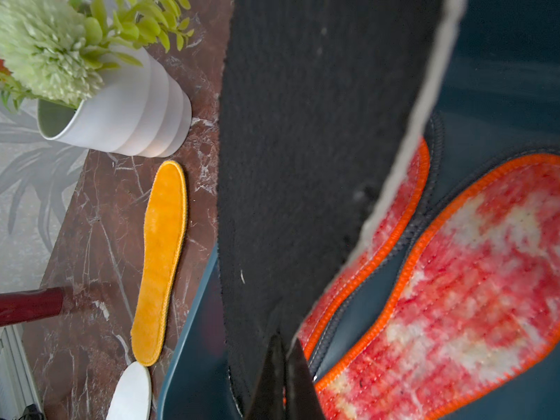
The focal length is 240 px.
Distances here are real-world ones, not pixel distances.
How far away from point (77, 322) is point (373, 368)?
46.5cm

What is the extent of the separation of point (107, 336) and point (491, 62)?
19.76 inches

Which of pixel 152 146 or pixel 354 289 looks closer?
pixel 354 289

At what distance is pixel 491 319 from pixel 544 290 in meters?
0.03

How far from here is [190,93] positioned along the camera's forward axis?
316 millimetres

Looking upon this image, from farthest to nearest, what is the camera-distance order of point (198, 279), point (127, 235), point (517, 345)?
point (127, 235)
point (198, 279)
point (517, 345)

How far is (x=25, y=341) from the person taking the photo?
18.87 inches

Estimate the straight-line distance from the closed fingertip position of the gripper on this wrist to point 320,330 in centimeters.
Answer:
9.2

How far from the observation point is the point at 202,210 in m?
0.28

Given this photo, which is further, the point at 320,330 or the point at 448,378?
the point at 320,330

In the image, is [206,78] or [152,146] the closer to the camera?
[152,146]

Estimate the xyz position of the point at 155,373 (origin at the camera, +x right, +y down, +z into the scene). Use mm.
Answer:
(-150, 185, 286)

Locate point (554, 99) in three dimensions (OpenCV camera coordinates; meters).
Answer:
(0.160, -0.060, 0.137)

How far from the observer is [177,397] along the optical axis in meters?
0.18

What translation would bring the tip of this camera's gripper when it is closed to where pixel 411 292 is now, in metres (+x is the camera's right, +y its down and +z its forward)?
(0.082, -0.002, 0.054)

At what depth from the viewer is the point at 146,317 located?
0.30 metres

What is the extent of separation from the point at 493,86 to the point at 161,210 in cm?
33.8

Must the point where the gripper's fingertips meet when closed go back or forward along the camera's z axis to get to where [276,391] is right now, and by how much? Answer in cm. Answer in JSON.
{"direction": "back", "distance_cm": 2.9}

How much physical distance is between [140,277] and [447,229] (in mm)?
351

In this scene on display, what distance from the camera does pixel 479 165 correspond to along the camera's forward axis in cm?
15.2

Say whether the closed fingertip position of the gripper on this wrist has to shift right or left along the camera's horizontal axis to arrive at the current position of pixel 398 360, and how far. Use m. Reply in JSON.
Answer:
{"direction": "right", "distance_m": 0.074}

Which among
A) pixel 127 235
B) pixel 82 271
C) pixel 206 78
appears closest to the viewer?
pixel 206 78

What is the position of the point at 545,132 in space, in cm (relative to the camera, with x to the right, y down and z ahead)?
(15.6, -4.3, 13.8)

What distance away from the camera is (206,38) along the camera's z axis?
31.4 cm

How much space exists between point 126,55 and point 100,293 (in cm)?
33.1

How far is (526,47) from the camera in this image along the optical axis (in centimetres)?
13.3

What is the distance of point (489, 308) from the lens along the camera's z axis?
131 mm
